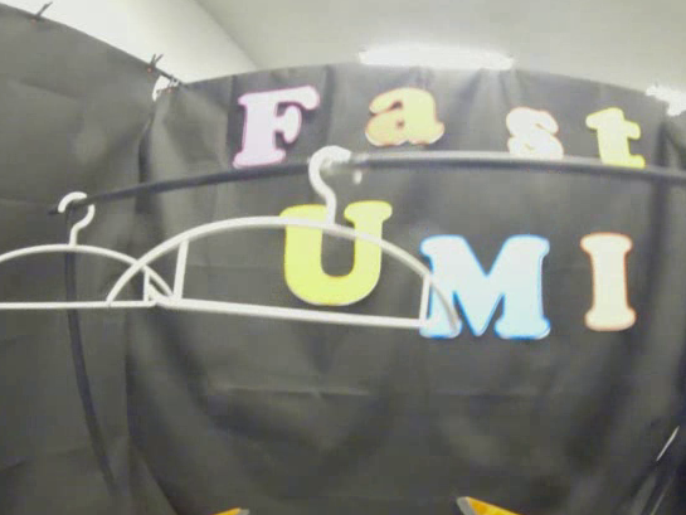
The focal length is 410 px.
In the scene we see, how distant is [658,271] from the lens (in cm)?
96.4

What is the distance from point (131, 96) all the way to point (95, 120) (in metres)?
0.239

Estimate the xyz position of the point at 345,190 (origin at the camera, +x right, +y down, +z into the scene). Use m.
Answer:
(0.007, -0.221, 1.151)

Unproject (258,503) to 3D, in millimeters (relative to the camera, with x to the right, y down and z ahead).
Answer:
(-267, 843, 997)

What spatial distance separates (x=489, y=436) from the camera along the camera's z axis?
3.169 ft

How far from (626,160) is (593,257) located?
0.445 metres

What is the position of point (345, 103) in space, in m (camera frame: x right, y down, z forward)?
(0.007, -0.556, 1.192)

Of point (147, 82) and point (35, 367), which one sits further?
point (147, 82)

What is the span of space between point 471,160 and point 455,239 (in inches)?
25.15

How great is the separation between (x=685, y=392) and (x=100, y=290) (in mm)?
2003

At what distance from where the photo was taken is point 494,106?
1.115 metres

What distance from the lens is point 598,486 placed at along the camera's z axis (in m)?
0.904

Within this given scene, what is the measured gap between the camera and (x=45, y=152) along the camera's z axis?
97.4 cm

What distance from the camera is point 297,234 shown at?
3.740ft

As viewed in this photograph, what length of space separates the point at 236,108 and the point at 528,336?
121.5 cm

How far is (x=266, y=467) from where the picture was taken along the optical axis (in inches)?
39.91

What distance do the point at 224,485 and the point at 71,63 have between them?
1719 mm

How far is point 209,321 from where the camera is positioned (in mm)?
1123

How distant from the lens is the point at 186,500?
103.1cm

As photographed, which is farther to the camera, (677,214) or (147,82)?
(147,82)
